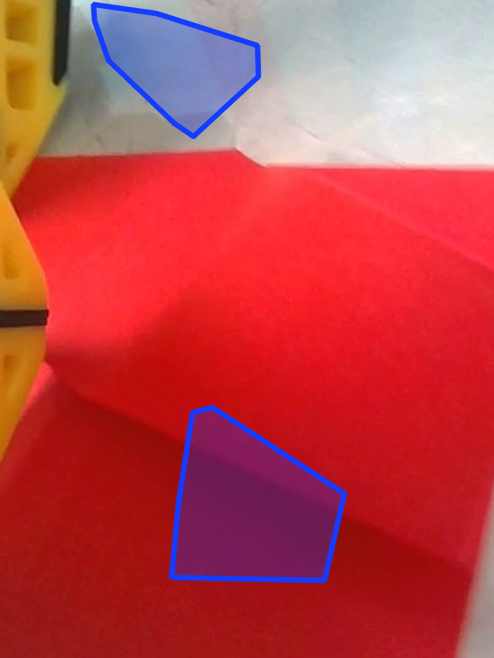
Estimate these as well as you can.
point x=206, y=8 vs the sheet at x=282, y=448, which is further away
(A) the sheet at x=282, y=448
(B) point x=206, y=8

B

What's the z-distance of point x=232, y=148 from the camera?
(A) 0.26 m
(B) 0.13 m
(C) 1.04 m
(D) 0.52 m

B

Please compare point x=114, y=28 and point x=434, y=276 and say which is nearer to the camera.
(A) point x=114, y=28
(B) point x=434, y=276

B

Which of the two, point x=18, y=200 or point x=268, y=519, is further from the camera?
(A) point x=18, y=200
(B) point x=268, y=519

A

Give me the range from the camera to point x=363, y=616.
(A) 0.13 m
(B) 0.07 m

B

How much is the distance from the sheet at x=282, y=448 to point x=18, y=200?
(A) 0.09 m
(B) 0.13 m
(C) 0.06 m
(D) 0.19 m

A

